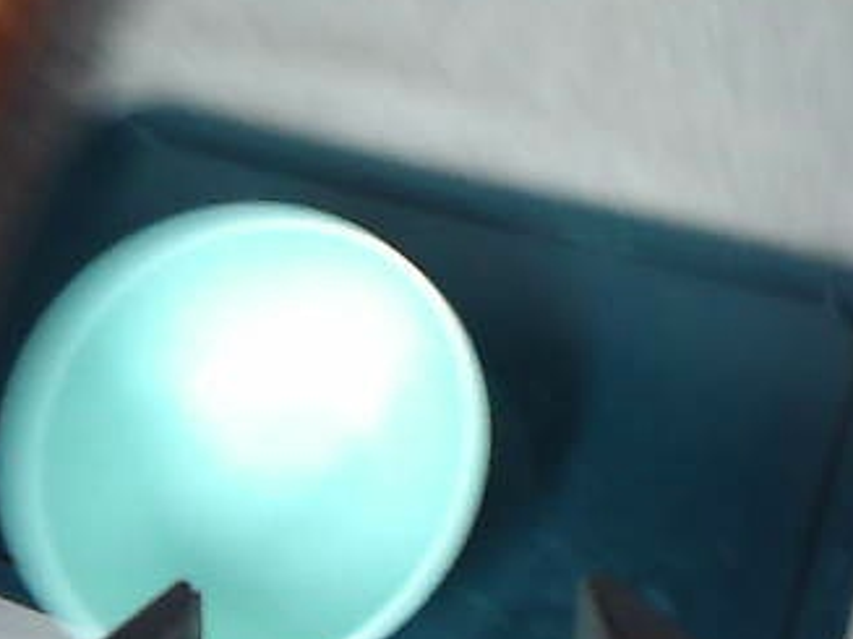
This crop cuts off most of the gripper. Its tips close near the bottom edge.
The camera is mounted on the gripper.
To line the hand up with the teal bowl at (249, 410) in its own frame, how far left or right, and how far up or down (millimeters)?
The gripper should go 40 mm to the left and 72 mm down.
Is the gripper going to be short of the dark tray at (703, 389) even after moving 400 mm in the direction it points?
no
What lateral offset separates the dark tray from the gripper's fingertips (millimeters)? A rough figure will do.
That's 88 mm to the right.
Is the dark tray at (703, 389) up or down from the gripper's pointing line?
In the end effector's frame, the vertical direction toward the dark tray at (703, 389) is down.
